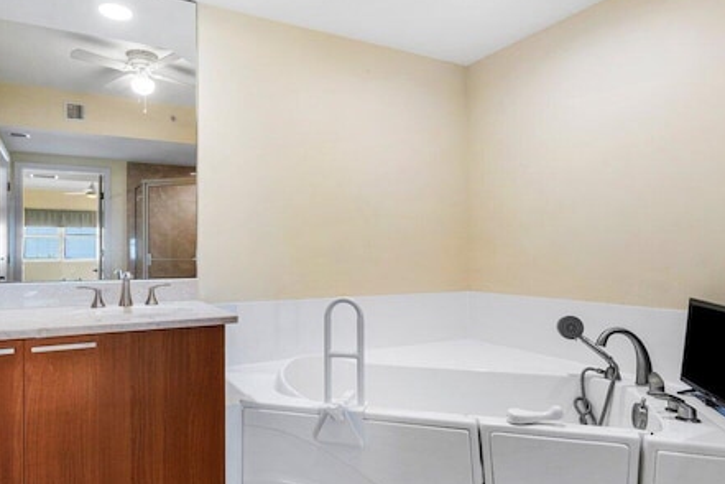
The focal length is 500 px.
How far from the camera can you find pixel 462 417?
1799mm

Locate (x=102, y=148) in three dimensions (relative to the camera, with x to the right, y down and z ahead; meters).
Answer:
(-1.23, -0.43, 2.34)

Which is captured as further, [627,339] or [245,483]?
[627,339]

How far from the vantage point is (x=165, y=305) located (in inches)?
91.2

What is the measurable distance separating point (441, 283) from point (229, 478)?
1.79m

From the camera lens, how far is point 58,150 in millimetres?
2238

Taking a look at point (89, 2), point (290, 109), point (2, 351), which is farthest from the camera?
point (290, 109)

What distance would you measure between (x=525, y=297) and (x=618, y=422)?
0.94 metres

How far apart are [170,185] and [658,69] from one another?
231 centimetres

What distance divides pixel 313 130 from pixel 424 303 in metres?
1.24

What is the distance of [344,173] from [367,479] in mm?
1696

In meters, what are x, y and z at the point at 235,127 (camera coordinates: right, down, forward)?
(-0.66, -0.58, 2.61)

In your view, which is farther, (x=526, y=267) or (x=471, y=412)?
(x=526, y=267)

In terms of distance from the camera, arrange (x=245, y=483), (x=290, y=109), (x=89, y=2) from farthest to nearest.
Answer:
(x=290, y=109)
(x=89, y=2)
(x=245, y=483)

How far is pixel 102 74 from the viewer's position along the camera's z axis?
2362 mm

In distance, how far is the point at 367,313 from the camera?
9.65 feet

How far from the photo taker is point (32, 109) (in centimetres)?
221

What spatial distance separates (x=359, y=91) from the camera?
301 centimetres

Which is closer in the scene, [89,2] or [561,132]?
[89,2]

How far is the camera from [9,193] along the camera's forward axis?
6.94 feet

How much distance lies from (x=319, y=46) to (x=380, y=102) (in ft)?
1.56

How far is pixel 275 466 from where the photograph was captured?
1.93 m

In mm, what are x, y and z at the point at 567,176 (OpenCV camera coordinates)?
(1084, -337, 2770)
